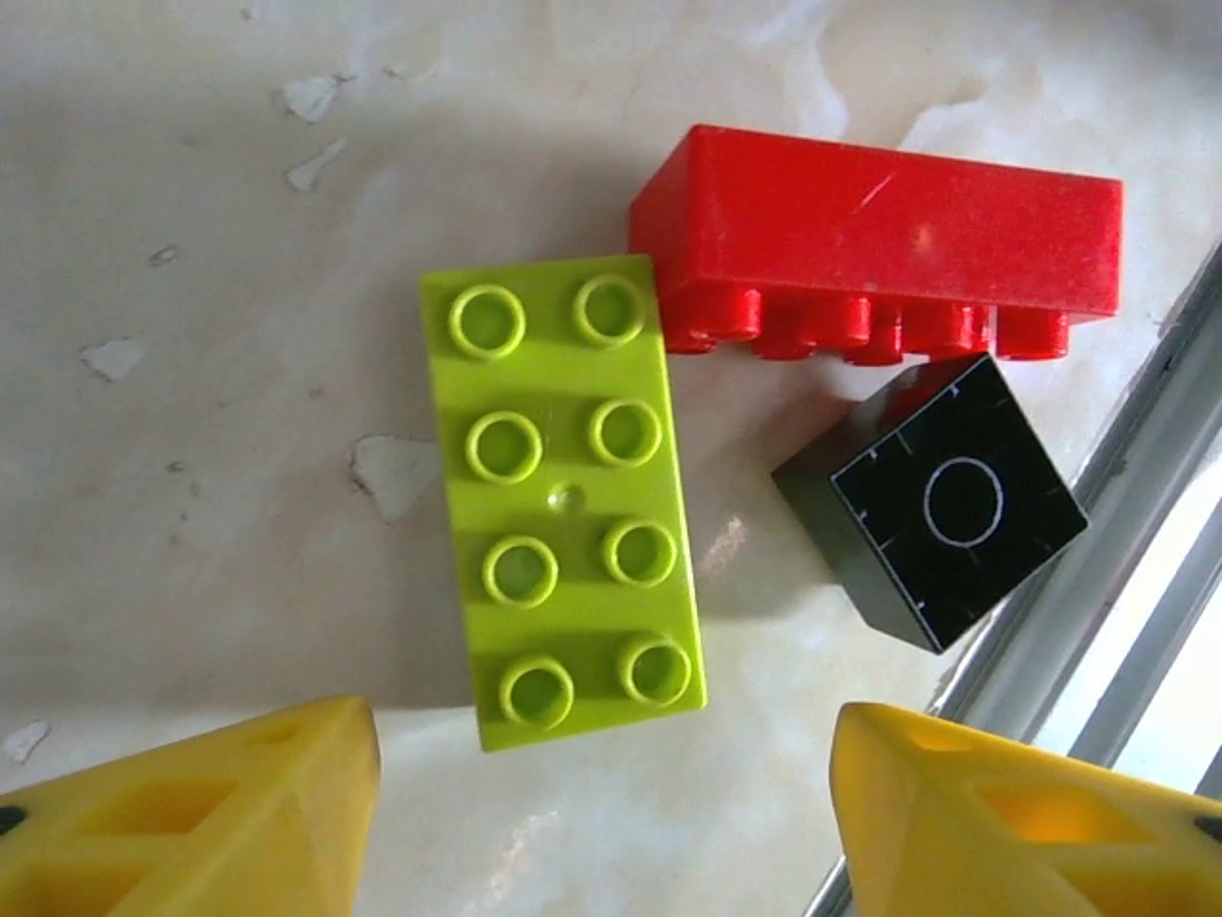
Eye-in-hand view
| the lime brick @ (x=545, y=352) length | 0.062 m |
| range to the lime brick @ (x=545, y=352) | 0.098 m |
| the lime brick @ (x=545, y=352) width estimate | 0.030 m |
